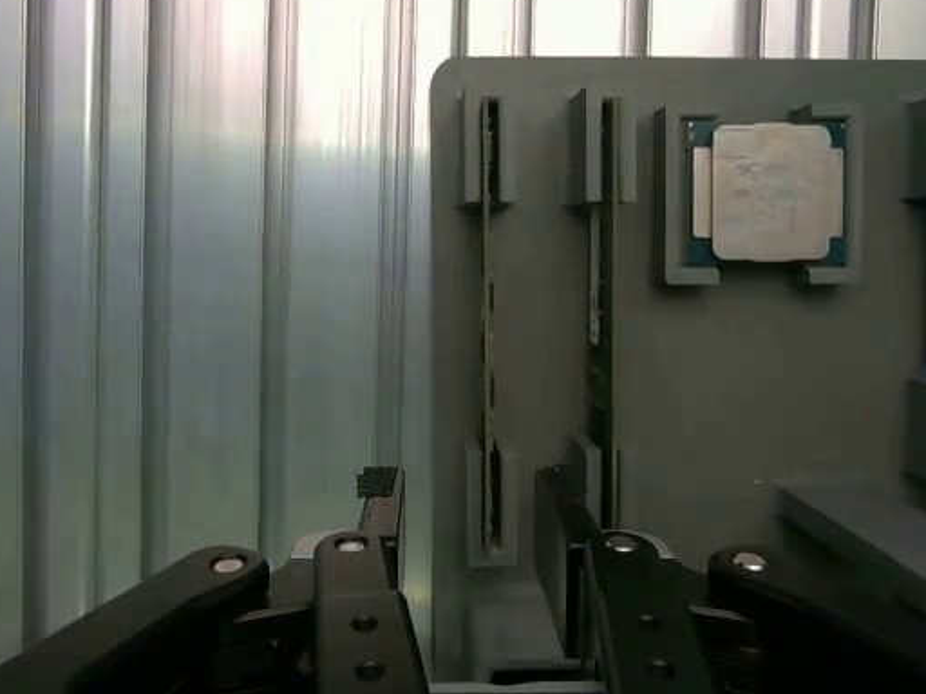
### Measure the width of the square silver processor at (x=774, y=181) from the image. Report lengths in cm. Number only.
4.8

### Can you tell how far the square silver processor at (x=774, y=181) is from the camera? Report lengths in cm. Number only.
22.3

